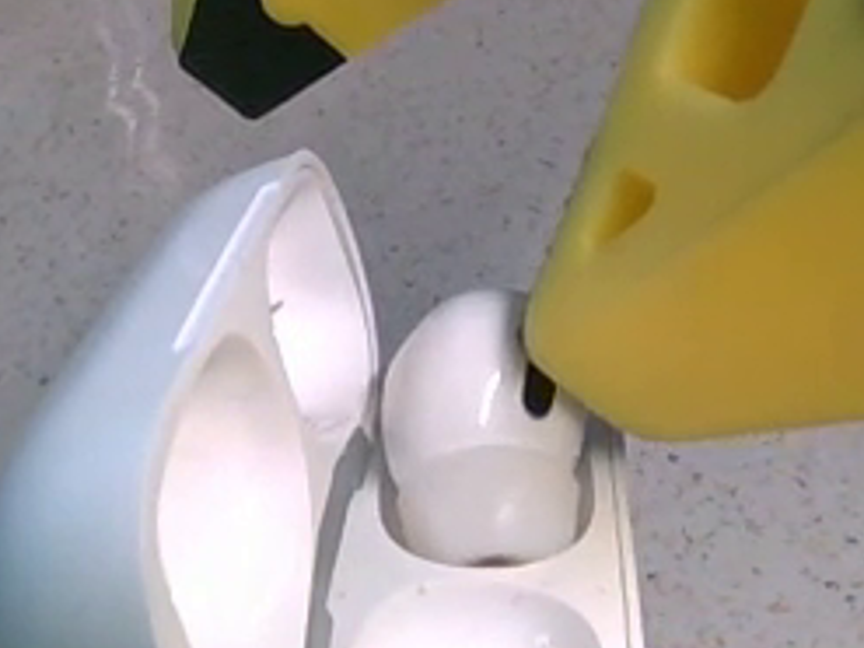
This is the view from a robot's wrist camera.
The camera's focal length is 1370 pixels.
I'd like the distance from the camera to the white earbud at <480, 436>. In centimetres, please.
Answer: 9.1 centimetres
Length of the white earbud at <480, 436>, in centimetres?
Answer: 1.9 centimetres
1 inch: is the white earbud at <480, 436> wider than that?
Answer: No
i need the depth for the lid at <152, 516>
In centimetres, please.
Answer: 6.0 centimetres
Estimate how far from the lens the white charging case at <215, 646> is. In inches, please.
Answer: 2.6 inches
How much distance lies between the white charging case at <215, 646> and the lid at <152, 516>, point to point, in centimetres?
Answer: 1.0 centimetres
